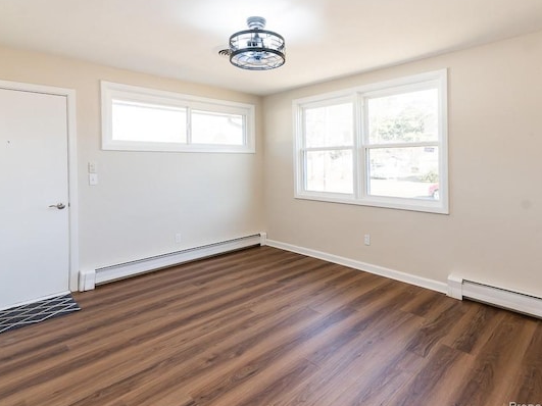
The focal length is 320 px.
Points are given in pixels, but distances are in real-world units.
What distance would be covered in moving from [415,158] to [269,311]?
2.27 metres

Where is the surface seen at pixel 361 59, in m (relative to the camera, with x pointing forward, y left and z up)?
(3.32, -0.96, 1.52)

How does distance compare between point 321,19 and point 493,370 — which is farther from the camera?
point 321,19

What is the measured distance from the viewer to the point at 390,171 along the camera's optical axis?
147 inches

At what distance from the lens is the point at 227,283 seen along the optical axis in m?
3.71

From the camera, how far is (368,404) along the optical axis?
5.83ft

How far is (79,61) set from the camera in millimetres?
3517

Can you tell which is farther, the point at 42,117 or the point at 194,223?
the point at 194,223

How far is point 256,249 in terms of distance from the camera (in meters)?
5.14

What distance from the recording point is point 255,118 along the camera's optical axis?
518cm

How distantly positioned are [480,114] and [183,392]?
3307mm

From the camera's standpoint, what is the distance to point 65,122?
3.47m

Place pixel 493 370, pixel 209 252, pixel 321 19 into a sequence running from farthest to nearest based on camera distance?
pixel 209 252 → pixel 321 19 → pixel 493 370

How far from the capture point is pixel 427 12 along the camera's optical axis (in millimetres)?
2286

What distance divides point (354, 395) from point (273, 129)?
4037 millimetres

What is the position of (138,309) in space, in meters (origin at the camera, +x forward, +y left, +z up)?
(3.10, 1.24, -1.00)

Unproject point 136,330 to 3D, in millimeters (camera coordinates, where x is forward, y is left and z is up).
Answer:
(2706, 1097, -1042)

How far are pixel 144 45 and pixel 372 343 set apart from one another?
10.6 ft

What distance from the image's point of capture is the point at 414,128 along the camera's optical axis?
3.47 m

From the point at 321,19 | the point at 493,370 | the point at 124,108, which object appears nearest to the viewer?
the point at 493,370

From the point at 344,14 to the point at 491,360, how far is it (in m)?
2.66

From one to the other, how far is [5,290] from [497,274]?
465 cm

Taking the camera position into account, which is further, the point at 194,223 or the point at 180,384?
the point at 194,223
